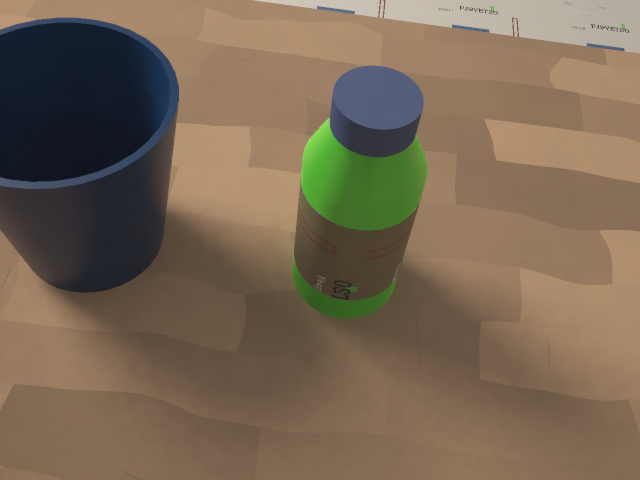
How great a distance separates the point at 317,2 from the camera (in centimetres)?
156.6

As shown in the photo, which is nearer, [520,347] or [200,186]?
[520,347]

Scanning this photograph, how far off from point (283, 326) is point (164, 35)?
0.195 metres

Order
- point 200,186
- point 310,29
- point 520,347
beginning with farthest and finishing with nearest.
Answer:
point 310,29
point 200,186
point 520,347

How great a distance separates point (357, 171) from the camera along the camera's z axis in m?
0.247

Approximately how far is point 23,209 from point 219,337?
0.095m

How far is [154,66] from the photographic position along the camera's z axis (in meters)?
0.281

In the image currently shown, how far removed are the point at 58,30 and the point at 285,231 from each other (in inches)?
4.97

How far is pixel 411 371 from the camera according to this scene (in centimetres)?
30.1

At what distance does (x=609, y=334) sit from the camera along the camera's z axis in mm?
319

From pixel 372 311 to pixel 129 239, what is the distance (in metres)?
0.105

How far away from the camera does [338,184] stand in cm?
25.2

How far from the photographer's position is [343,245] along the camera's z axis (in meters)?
0.271

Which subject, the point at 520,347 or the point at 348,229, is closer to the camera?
the point at 348,229

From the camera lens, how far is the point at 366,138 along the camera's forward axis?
236 mm

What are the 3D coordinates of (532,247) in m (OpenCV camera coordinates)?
(0.099, 0.003, 0.344)

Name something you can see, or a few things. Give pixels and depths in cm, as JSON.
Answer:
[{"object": "cup", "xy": [79, 128], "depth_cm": 31.8}]

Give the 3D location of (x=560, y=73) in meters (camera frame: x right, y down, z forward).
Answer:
(0.136, -0.094, 0.418)
